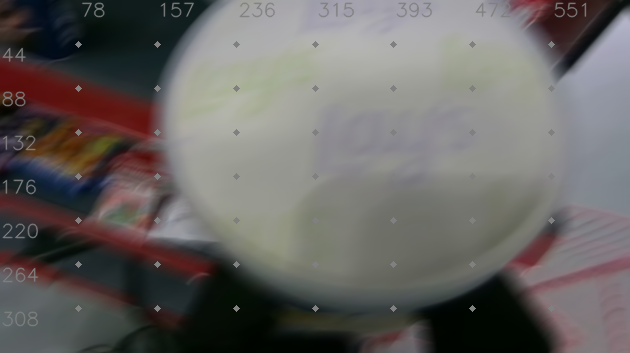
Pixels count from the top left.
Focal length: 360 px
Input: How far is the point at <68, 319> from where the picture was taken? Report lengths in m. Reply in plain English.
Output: Relative to the camera, the point at <68, 319> sits at a depth of 1.016 m.
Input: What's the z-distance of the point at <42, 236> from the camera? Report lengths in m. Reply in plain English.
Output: Looking through the camera, the point at <42, 236> is about 1.022 m away.
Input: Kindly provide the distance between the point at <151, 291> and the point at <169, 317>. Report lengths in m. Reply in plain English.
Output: The segment joining the point at <151, 291> and the point at <169, 317> has a length of 0.090 m.
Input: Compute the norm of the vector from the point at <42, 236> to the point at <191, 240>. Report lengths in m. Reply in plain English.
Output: Measured point to point, the point at <42, 236> and the point at <191, 240> are 0.639 m apart.
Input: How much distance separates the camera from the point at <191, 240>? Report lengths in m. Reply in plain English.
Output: The point at <191, 240> appears at a camera distance of 0.692 m.
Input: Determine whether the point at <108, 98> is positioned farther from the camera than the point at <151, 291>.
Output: no
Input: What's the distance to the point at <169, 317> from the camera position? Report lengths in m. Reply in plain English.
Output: The camera is separated from the point at <169, 317> by 1.000 m.
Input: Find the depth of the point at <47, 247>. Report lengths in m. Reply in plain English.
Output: The distance between the camera and the point at <47, 247> comes out to 1.009 m.
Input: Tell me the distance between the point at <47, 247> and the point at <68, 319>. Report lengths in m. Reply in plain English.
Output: As the crow flies, the point at <47, 247> to the point at <68, 319> is 0.214 m.
